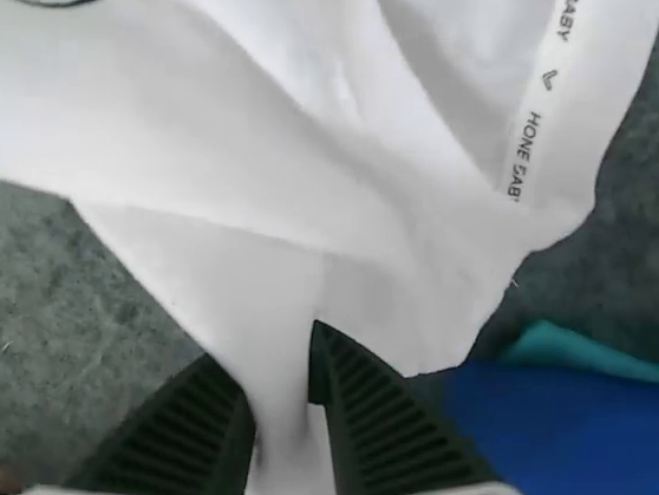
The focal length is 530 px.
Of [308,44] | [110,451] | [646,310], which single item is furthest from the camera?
[646,310]

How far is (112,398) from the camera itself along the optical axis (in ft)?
0.717

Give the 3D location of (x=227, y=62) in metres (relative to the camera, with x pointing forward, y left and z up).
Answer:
(0.150, 0.029, 0.052)

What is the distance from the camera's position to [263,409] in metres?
0.120

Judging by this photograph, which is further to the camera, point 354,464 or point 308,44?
point 308,44

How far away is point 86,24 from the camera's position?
0.497 ft

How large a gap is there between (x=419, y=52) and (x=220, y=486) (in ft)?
0.416

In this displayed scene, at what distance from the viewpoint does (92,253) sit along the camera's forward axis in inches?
7.48

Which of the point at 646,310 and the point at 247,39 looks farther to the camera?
the point at 646,310

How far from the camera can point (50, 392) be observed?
0.217 metres

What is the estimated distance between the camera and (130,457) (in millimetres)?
83

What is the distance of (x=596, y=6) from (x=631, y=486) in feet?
0.474

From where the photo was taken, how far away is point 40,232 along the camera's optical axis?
18.7 centimetres

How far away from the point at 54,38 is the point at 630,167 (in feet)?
0.586

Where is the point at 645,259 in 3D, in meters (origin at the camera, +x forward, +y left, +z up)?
(0.185, -0.110, -0.004)

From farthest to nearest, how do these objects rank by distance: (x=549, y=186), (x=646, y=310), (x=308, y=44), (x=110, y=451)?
(x=646, y=310) > (x=549, y=186) > (x=308, y=44) > (x=110, y=451)

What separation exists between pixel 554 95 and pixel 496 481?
122 millimetres

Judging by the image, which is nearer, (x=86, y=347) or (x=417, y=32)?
(x=417, y=32)

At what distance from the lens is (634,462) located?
163 mm

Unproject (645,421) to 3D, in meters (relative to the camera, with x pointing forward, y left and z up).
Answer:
(0.160, -0.095, -0.052)

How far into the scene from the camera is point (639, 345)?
0.202 meters

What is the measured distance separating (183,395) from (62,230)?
114mm

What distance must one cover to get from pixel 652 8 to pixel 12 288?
228 mm
